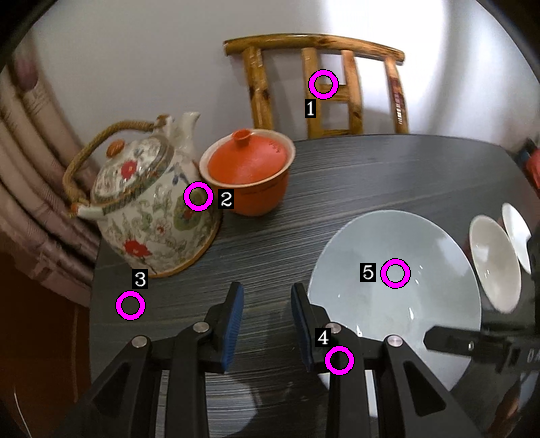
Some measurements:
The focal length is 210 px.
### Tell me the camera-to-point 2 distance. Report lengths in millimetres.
169 mm

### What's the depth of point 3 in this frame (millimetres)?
177 mm

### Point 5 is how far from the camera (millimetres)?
150 mm

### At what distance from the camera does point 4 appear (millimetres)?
57 mm

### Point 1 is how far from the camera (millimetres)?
324 mm

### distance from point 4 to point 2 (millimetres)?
158 mm

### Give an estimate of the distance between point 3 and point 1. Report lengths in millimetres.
481 mm

